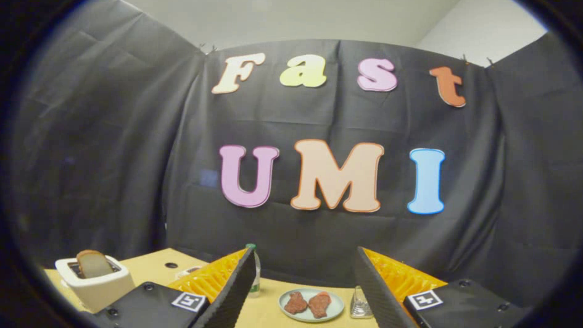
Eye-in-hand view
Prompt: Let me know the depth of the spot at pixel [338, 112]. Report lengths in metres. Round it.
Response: The camera is 0.82 metres from the spot at pixel [338, 112].

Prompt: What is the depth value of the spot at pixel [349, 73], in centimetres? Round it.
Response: Maybe 85 centimetres.

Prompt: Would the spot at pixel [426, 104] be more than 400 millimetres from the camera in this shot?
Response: yes

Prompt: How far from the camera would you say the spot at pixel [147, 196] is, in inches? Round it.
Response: Roughly 32 inches.

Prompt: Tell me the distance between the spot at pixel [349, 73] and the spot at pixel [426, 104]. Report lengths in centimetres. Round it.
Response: Just about 40 centimetres.

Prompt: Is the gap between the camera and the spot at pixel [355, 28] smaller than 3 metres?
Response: yes

